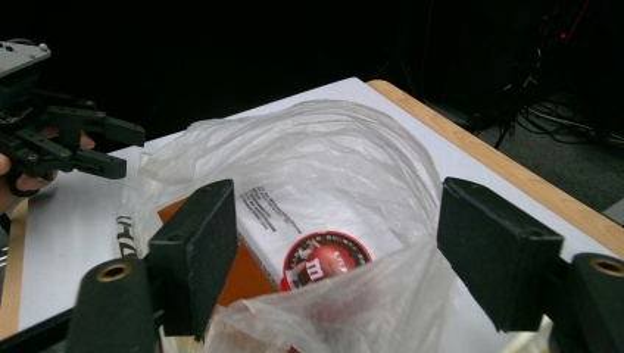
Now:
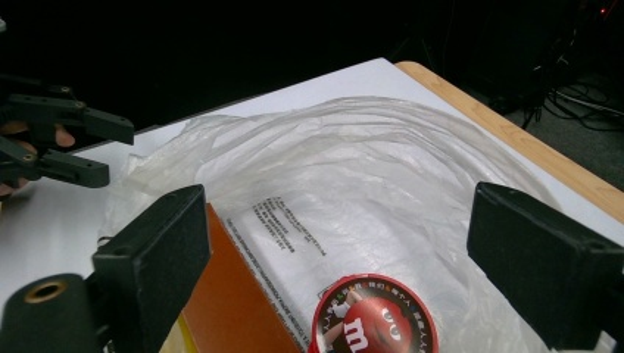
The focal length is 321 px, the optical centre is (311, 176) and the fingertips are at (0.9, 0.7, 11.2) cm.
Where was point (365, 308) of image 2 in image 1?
[322, 253]
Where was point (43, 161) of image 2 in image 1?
[76, 156]
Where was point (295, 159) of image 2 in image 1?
[273, 152]
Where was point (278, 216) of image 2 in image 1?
[263, 204]
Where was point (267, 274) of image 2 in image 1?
[252, 248]
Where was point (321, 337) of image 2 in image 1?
[289, 273]
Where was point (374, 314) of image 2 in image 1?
[329, 256]
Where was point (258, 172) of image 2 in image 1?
[244, 163]
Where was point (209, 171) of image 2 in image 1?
[207, 163]
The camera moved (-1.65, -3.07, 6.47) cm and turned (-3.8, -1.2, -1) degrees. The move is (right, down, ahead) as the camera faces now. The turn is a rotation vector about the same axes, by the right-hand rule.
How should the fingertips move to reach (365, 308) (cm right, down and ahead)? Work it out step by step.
Match in image 1: (322, 253)
Lens distortion: small
Corrected for the turn = (322, 253) rotated by (3.8, 1.2, 1) degrees = (327, 231)
Disparity in y = 231 - 308 = -77 px
Pixels from centre = 231 - 176 = 55 px
Depth = (focal length * move down - pixels from centre * move ahead) / disparity = (321 * (-3.07) - 55 * 6.47) / (-77) = (-985.47 - 355.85) / (-77) = -1341.32 / (-77) = 17.4 cm
Right of the camera = (x - centre x) * depth / focal length = (365 - 311) * 17.4 / 321 = 2.9 cm
Down from the camera = (y - centre y) * depth / focal length = (308 - 176) * 17.4 / 321 = 7.2 cm
Offset = (right, down, depth) - fingertips = (2.9, 7.2, 17.4) - (0.9, 0.7, 11.2) = (2.0, 6.5, 6.2) cm
Between the fingers? no
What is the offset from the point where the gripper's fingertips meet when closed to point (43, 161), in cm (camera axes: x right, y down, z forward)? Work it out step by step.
Match in image 1: (76, 156)
Lens distortion: small
Corrected for the turn = (76, 156) rotated by (3.8, 1.2, 1) degrees = (85, 131)
Disparity in x = 85 - 43 = 42 px
Pixels from centre = 85 - 311 = -226 px
Depth = (focal length * move right - pixels from centre * move ahead) / disparity = (321 * (-1.65) - (-226) * 6.47) / 42 = (-529.65 - (-1462.22)) / 42 = 932.57 / 42 = 22.2 cm
Right of the camera ~ -18.8 cm
Down from the camera ~ -1.1 cm
Offset = (right, down, depth) - fingertips = (-18.8, -1.1, 22.2) - (0.9, 0.7, 11.2) = (-19.7, -1.8, 11.0) cm
Between the fingers? no
